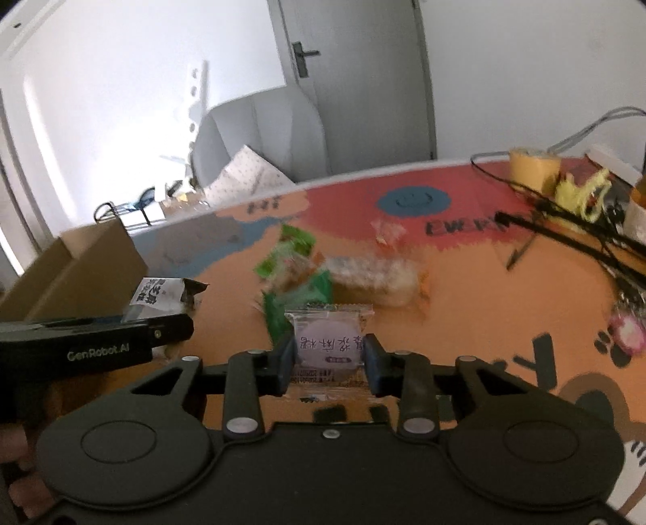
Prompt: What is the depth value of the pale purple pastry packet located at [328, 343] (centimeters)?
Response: 12.3

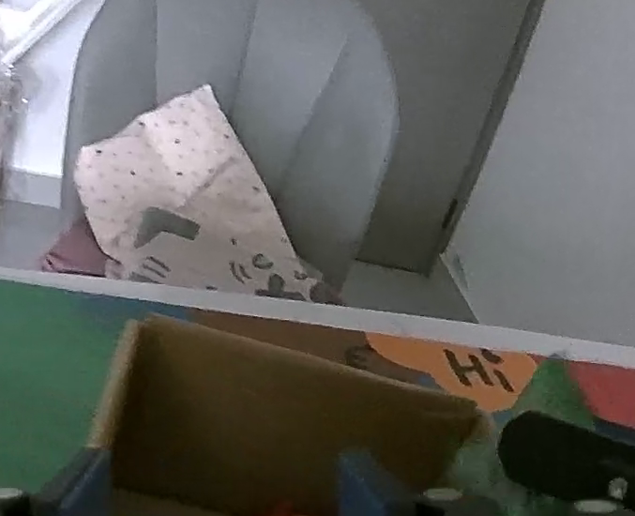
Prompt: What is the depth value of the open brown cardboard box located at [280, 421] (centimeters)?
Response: 28.9

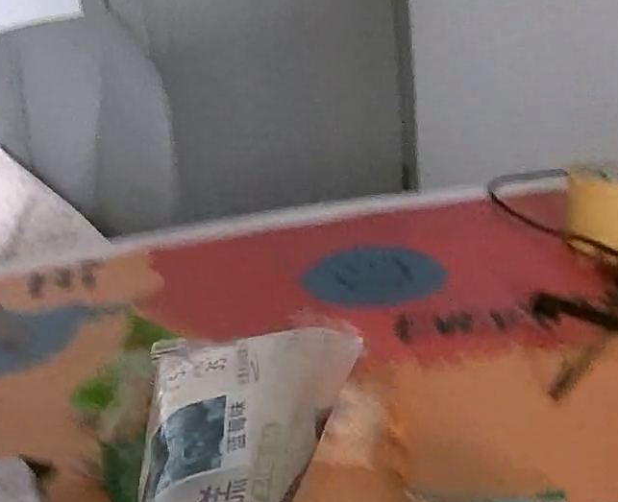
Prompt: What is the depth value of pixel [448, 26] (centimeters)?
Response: 171.0

